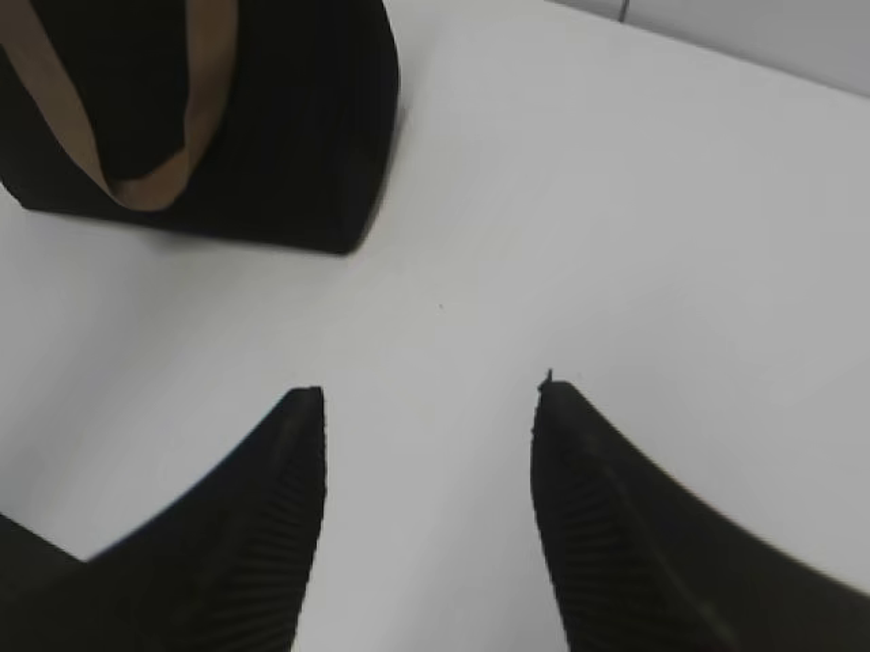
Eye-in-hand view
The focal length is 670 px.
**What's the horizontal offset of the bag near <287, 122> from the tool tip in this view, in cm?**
8.1 left

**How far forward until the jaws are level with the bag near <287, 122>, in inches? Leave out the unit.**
12.4

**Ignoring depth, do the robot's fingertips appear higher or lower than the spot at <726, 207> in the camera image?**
lower

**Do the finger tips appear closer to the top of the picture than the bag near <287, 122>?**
no

